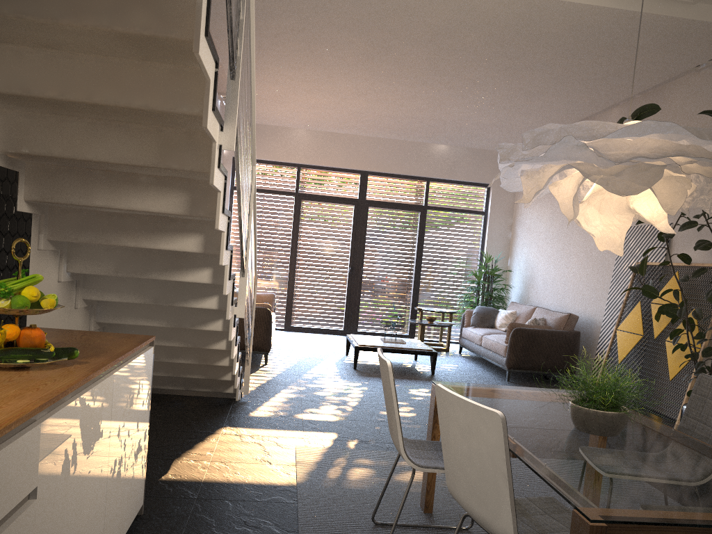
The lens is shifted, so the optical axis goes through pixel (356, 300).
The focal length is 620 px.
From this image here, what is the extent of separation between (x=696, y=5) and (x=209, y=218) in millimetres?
4239

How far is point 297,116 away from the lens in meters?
9.28

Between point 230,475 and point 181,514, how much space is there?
23.3 inches

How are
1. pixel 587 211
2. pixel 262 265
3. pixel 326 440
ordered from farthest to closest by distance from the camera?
1. pixel 262 265
2. pixel 326 440
3. pixel 587 211

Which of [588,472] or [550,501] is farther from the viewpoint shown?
[550,501]

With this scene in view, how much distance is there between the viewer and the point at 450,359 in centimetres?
914

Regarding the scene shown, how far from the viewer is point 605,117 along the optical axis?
7953mm

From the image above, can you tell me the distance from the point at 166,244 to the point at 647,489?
94.2 inches

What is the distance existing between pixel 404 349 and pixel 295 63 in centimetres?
357

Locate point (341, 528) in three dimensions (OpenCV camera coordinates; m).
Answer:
(-0.07, 1.13, 3.06)

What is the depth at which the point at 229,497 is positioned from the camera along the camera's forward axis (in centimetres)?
333

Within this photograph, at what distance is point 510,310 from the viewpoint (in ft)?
31.3

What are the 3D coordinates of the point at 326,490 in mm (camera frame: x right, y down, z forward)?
(-170, 1090, 3537)

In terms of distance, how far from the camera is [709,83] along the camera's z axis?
19.6 ft

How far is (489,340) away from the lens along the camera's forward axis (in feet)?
27.7

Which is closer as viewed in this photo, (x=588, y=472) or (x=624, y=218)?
(x=588, y=472)

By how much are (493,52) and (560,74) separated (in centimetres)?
90

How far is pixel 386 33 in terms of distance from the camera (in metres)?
5.60

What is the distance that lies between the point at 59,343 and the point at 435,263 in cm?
898

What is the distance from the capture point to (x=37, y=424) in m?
1.60

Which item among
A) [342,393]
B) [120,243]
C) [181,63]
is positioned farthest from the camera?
[342,393]

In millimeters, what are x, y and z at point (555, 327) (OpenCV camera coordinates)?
(2572, 338, 7922)

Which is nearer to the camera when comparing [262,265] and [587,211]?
[587,211]
